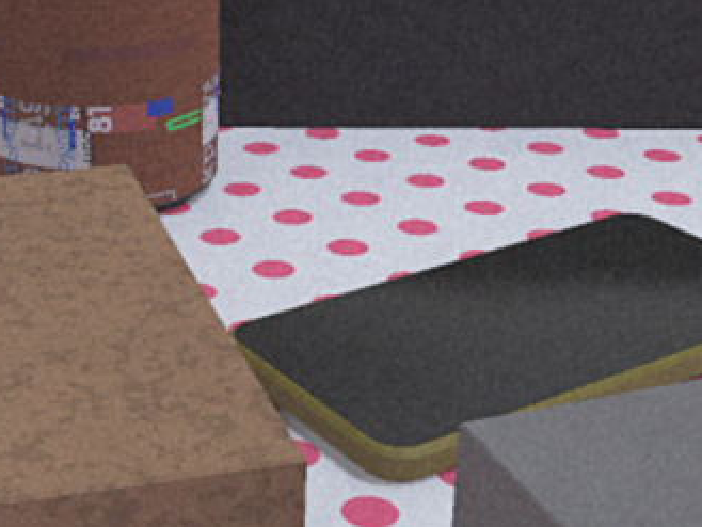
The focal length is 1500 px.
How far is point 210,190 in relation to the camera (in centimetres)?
45.8

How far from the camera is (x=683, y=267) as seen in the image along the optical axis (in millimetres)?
402

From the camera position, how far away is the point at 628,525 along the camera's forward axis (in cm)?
21.5

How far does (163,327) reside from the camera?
299 millimetres

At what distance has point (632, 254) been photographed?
1.338 feet

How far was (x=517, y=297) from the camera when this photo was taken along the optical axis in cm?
38.2

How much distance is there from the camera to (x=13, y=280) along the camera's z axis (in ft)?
1.033
